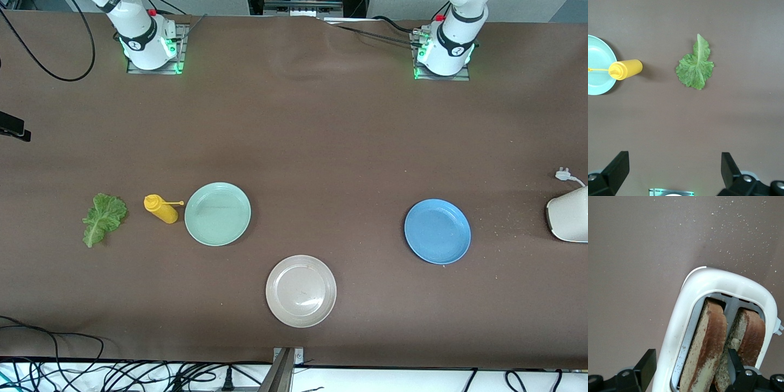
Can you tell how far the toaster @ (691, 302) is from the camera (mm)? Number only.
177
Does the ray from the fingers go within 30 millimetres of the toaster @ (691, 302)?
nope
